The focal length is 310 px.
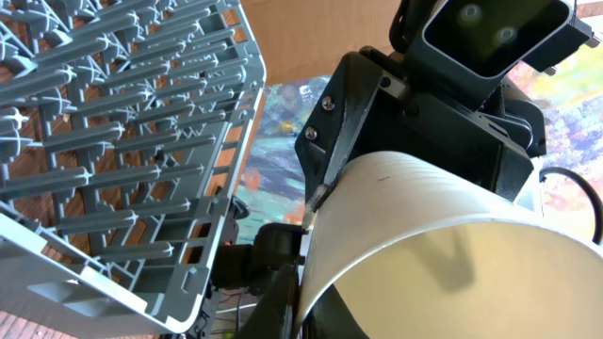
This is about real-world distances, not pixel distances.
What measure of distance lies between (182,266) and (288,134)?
65.4 centimetres

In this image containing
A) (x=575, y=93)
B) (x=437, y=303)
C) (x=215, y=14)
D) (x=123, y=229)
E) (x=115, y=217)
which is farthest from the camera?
(x=575, y=93)

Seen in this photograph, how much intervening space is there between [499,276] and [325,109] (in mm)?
108

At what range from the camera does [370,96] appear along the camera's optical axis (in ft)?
0.467

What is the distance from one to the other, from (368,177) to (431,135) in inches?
2.86

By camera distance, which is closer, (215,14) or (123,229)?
(123,229)

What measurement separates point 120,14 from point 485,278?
16.20 inches

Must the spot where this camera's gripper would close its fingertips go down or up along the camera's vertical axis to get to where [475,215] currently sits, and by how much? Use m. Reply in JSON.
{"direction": "up", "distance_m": 0.023}

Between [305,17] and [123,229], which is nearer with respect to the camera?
[123,229]

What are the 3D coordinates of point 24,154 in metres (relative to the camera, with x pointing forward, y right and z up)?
(0.261, -0.239, 0.013)

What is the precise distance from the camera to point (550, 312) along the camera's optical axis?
0.097 meters

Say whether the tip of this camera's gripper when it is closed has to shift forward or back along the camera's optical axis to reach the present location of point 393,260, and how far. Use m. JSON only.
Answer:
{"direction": "forward", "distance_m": 0.035}

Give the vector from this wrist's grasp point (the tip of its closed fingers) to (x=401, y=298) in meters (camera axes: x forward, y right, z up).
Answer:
(0.030, 0.042, -0.019)

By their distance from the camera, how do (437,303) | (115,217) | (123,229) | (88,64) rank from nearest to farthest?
1. (437,303)
2. (115,217)
3. (88,64)
4. (123,229)

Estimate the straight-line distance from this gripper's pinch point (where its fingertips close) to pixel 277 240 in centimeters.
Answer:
32.3

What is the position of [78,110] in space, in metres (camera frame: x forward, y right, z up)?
(0.302, -0.223, 0.059)

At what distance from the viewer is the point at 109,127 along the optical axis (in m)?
0.252

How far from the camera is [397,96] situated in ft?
0.527

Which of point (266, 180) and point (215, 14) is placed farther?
point (266, 180)

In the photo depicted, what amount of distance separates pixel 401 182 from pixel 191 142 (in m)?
0.360

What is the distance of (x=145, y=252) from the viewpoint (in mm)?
295

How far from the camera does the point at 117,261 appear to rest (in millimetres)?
304

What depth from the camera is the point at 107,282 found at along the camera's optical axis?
211 millimetres

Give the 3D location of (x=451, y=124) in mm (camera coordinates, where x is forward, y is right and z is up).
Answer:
(157, 77, 23)

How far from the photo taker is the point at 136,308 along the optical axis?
0.760ft

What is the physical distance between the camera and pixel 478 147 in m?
0.157

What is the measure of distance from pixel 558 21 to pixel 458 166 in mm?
74
